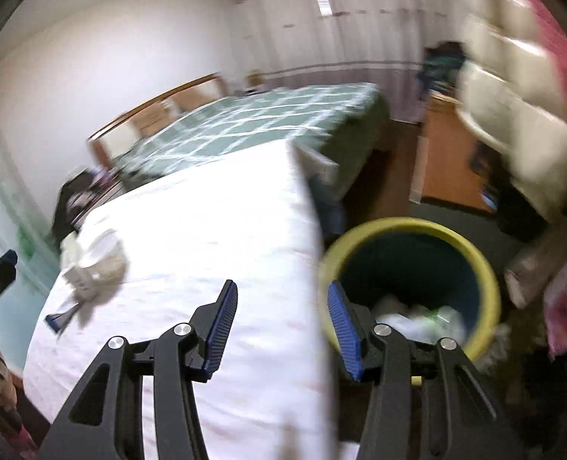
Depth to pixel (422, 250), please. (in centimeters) 30.8 centimeters
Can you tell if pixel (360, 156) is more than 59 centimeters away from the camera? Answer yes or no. yes
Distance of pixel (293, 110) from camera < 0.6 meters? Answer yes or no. no
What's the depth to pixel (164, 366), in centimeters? 5.5 centimeters
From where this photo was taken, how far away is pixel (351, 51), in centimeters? 204.6 centimeters
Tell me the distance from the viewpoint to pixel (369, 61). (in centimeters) 202.6 centimeters
